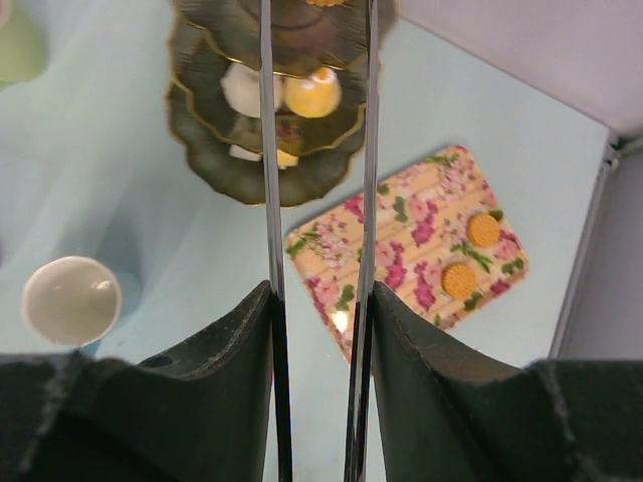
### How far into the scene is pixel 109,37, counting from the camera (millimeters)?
483 mm

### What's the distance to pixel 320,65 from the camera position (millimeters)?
270 mm

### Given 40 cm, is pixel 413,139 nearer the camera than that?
nope

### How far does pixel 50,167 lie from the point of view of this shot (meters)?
0.459 m

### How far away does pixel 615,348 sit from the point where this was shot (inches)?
21.3 in

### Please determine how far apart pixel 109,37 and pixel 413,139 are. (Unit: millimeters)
413 mm

